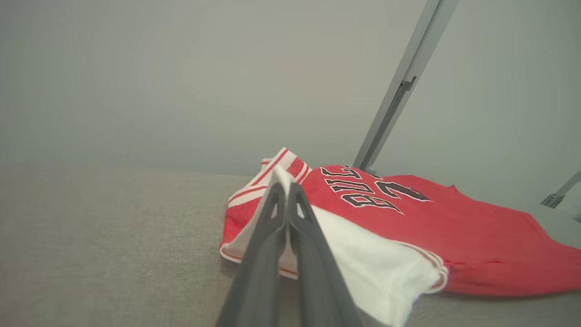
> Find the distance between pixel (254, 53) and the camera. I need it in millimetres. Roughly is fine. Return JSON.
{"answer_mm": 436}
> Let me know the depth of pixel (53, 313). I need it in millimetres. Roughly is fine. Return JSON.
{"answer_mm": 120}
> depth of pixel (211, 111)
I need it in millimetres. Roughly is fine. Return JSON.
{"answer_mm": 488}
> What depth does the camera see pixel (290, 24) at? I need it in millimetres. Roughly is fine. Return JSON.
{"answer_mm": 418}
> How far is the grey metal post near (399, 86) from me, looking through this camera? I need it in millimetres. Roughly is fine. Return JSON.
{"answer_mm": 543}
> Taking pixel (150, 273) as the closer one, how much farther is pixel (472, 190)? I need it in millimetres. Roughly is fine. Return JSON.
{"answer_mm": 666}
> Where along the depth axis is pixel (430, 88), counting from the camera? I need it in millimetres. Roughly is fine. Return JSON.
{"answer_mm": 560}
